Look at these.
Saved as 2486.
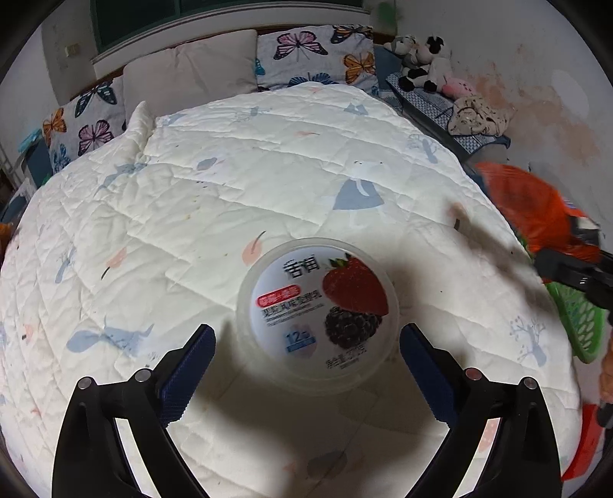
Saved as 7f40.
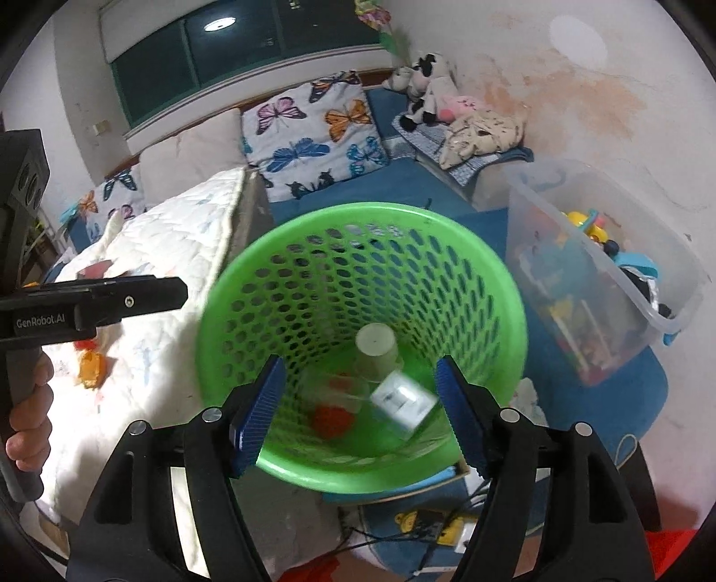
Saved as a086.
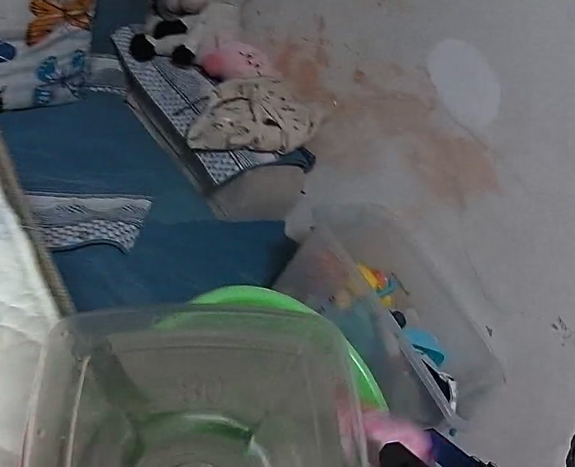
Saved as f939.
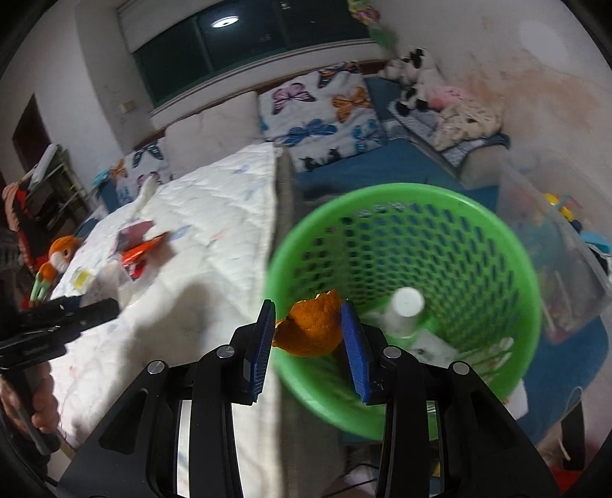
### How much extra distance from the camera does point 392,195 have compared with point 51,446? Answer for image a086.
90.7 centimetres.

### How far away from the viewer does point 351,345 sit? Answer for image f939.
9.2 centimetres.

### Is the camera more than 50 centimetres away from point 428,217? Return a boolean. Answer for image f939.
False

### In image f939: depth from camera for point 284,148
51.0 centimetres.

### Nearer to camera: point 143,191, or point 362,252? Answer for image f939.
Point 362,252.

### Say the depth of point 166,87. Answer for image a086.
107.6 centimetres.

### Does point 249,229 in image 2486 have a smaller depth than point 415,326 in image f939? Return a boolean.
True

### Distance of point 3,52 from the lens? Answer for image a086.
79.8 centimetres.

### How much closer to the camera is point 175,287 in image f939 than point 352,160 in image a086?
77.4 centimetres.

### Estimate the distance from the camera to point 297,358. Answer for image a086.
7.8 centimetres.

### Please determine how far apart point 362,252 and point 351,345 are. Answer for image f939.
24.2 centimetres.

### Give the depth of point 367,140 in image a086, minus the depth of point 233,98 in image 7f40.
-40.9 centimetres.

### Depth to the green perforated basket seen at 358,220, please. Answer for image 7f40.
29.7 centimetres.

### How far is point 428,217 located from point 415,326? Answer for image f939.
18.2 centimetres.

